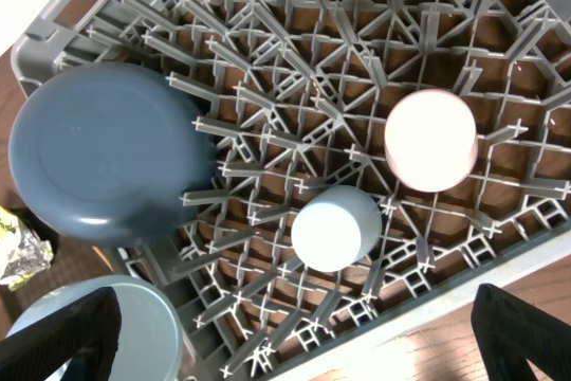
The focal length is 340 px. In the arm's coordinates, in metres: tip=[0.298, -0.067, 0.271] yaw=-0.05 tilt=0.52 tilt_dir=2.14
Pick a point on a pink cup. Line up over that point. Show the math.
Pink cup: pixel (431, 138)
Where the gripper would land: (377, 225)
Error right in the image ≈ 0.042 m
Error up in the image ≈ 0.067 m
Image right, in the arm's axes = (cos(yaw), sin(yaw)) = (cos(-0.05), sin(-0.05)) = (0.999, -0.050)
Image up, in the arm's axes = (-sin(yaw), cos(yaw)) = (0.050, 0.999)
Move = error right × image right + error up × image up = 0.042 × (0.999, -0.050) + 0.067 × (0.050, 0.999) = (0.045, 0.065) m
Target = tip + move = (0.298, -0.067) + (0.045, 0.065) = (0.343, -0.002) m
Length of the move = √(0.045² + 0.065²) = 0.079 m
Lined up already (within 0.02 m)? 0.079 ≥ 0.02, so no
